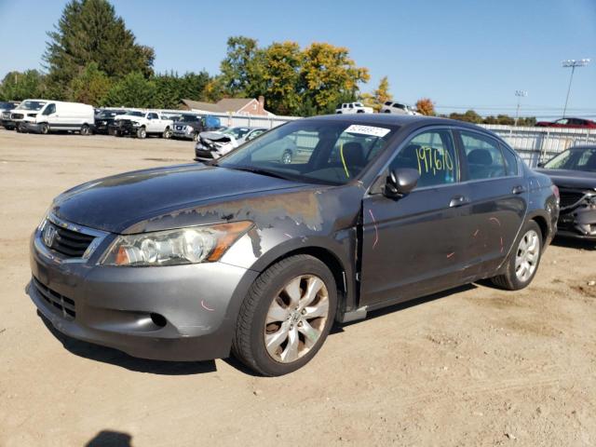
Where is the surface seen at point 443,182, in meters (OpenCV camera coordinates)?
(1.18, -0.33, 4.26)

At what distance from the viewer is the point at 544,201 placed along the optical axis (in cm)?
544

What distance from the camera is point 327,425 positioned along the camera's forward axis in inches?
113

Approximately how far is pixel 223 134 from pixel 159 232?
1775 centimetres

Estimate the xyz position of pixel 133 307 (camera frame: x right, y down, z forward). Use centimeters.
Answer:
(-88, 45, 284)

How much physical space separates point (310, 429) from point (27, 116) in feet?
104

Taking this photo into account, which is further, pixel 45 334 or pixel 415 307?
pixel 415 307

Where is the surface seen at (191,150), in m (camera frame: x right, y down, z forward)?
(-5.51, -3.78, 27.30)

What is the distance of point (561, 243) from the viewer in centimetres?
833

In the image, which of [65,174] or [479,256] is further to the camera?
[65,174]

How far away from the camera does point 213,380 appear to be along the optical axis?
3281 millimetres

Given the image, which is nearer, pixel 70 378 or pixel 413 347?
pixel 70 378

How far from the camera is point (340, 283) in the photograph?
141 inches

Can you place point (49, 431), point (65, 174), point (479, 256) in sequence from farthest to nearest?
point (65, 174)
point (479, 256)
point (49, 431)

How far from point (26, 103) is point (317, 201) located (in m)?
32.9

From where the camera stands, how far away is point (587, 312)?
498 cm

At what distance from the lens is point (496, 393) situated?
3.32 metres

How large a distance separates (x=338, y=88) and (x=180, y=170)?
77.3m

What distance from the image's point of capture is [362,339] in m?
4.02

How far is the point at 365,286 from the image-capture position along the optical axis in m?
3.66

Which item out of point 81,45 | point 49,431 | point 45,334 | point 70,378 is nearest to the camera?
point 49,431

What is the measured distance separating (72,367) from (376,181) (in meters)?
2.35

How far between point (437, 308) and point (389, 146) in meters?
1.71
